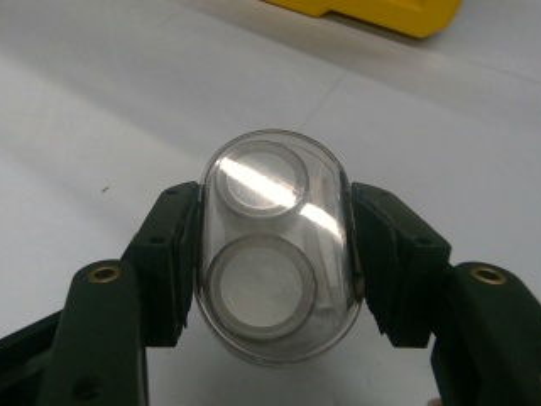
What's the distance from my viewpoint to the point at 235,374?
11.9 cm

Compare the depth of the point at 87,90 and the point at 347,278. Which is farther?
The point at 87,90

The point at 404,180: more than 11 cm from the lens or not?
Yes

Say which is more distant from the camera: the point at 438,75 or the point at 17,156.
The point at 438,75

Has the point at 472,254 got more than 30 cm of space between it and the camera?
No

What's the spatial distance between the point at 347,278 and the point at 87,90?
17.9 cm

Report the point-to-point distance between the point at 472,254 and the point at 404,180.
4.1 cm

